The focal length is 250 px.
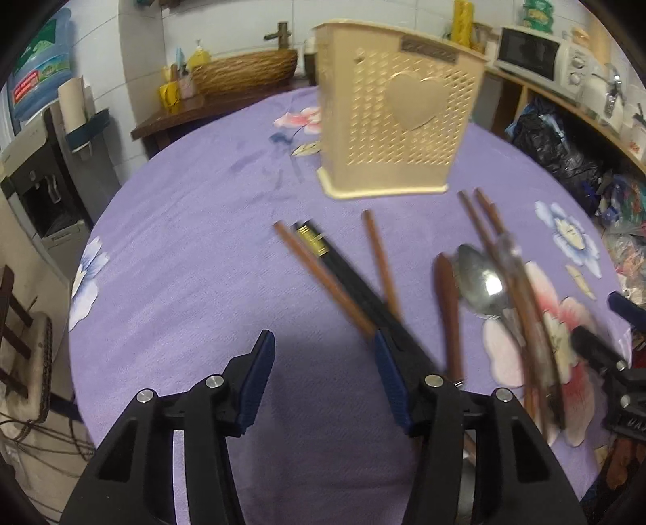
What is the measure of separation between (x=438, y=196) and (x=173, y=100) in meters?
1.068

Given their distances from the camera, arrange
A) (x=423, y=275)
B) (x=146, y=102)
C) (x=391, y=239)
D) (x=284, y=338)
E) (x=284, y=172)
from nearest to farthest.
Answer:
(x=284, y=338)
(x=423, y=275)
(x=391, y=239)
(x=284, y=172)
(x=146, y=102)

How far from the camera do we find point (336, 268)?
0.528 ft

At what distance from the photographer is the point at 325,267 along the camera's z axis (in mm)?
164

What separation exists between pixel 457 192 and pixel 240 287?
23.9 centimetres

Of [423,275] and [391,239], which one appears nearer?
[423,275]

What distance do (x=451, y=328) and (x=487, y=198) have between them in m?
0.195

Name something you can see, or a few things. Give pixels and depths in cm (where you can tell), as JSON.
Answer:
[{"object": "water dispenser", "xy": [45, 170]}, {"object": "cream perforated utensil holder", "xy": [396, 121], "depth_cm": 16.5}, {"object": "metal spoon", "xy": [483, 283], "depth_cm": 14.1}, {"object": "purple flowered tablecloth", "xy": [182, 242], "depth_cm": 18.2}, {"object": "wicker basket", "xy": [246, 73], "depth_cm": 54.1}]

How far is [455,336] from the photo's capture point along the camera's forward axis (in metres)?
0.129

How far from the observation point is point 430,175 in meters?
0.216

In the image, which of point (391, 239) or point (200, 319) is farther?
point (391, 239)

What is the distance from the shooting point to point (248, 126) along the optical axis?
0.347m

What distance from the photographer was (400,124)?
0.549 ft

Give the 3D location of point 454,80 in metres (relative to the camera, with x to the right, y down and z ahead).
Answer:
(0.105, -0.153, 0.134)

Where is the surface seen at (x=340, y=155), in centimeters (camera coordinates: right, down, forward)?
(1.4, -9.4, 18.5)

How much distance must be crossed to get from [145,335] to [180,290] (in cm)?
4.1

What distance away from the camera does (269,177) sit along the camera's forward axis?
0.240 m

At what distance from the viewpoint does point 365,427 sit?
4.17 inches
